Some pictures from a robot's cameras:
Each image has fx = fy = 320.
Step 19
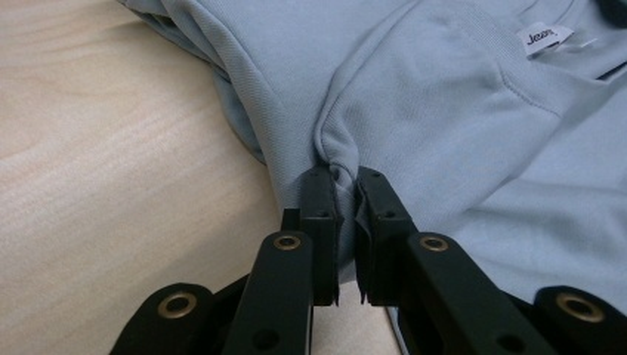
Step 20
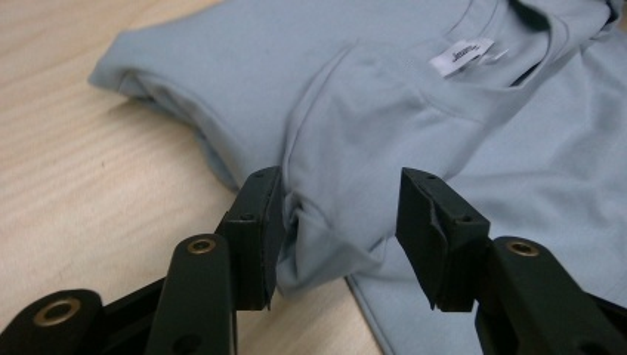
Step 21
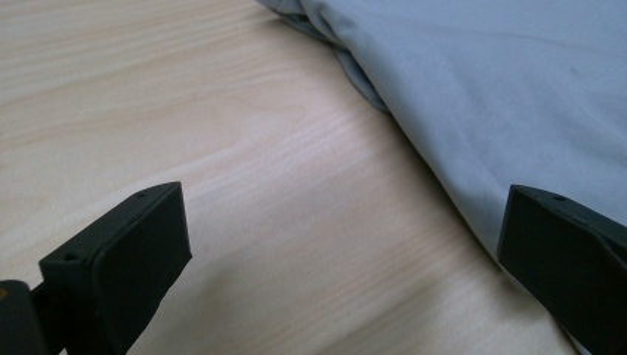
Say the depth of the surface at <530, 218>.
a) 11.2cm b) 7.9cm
b
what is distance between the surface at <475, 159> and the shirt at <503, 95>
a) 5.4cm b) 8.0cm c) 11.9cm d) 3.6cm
a
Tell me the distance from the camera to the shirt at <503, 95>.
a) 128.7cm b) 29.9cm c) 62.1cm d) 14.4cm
d
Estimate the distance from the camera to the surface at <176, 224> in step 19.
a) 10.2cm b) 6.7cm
a
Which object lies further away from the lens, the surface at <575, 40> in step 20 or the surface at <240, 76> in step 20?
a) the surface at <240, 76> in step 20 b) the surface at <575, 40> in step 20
b
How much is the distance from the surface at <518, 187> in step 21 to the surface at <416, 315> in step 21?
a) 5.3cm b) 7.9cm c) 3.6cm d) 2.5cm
a
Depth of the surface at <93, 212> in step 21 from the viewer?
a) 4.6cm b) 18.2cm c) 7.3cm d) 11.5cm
d
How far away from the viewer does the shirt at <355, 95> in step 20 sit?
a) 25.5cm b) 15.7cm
b
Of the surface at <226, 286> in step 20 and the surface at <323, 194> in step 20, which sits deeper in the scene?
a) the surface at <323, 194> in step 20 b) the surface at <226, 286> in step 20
a
